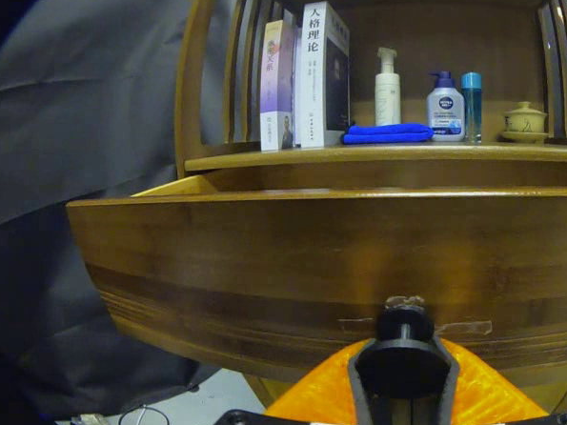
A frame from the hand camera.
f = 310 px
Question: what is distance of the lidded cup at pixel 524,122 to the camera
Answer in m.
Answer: 0.370

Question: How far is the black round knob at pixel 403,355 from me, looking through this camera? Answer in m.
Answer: 0.099

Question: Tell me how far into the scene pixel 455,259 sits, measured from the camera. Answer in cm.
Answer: 11.4

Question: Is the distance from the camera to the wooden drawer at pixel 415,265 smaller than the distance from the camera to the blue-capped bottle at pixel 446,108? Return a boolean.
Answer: true

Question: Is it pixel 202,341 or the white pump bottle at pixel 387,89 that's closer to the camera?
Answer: pixel 202,341

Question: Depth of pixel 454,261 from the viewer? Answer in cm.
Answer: 11.4

